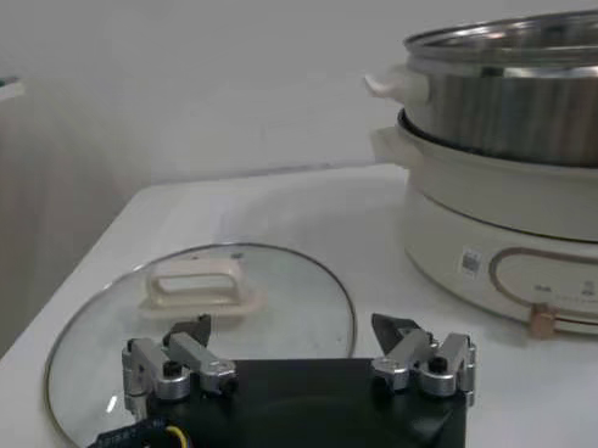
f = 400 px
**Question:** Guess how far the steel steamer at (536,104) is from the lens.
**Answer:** Roughly 26.9 cm.

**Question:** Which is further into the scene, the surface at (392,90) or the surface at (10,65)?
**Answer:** The more distant is the surface at (10,65).

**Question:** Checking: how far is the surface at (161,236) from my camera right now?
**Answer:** It's 54.7 cm away.

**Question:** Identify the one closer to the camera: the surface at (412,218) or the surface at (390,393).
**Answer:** the surface at (390,393)

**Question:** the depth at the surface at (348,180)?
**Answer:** Roughly 65.7 cm from the viewpoint.

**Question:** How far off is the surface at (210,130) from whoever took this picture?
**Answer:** Looks like 69.0 cm.

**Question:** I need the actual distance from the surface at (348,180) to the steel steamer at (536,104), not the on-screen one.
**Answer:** About 39.5 cm.

